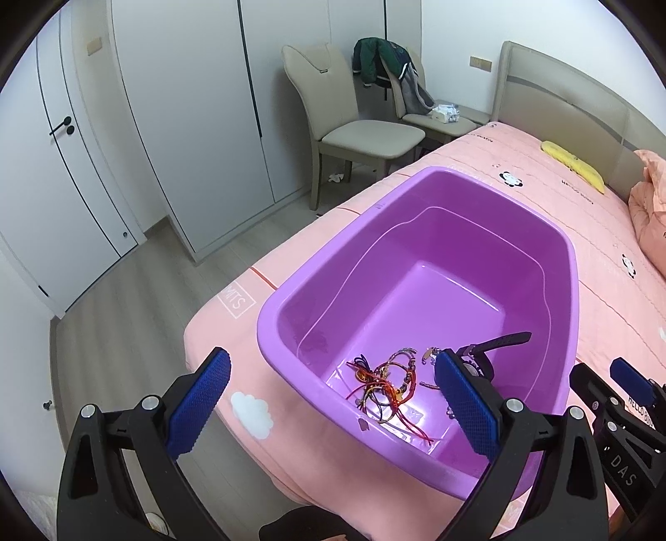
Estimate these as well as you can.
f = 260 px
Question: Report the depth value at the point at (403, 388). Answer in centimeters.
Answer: 31.3 cm.

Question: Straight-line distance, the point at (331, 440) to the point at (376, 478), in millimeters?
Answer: 79 mm.

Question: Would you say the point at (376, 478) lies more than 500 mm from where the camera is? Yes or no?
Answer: No.

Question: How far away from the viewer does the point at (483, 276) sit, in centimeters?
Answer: 38.3 cm.

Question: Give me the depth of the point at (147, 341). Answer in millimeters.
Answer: 904 mm.

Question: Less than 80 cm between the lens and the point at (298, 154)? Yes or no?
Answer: No.

